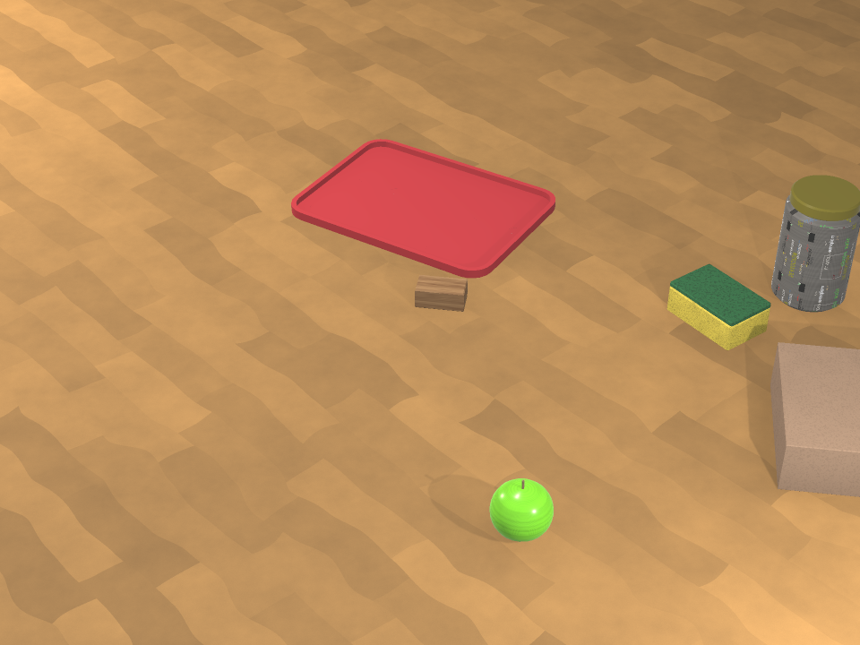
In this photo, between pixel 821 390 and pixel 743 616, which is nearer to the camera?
pixel 743 616

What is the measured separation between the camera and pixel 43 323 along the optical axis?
1.715 metres

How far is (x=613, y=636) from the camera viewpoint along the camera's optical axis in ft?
4.413

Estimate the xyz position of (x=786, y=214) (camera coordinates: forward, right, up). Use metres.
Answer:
(1.699, 0.406, 0.123)

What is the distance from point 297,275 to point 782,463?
62.9cm

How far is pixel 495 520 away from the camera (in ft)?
4.656

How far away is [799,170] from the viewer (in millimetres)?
2000

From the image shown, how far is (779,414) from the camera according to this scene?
153.4 centimetres

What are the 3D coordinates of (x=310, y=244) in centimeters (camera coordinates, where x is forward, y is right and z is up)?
(185.0, -14.8, 9.7)

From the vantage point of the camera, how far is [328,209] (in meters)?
1.909

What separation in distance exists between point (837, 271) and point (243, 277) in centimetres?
69.4

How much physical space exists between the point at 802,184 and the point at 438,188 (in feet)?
1.584

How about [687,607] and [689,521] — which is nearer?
[687,607]

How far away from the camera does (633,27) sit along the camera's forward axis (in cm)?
234.7

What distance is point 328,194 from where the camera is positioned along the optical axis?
193.7 cm

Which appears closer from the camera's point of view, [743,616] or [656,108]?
[743,616]

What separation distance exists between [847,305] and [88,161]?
100.1 cm
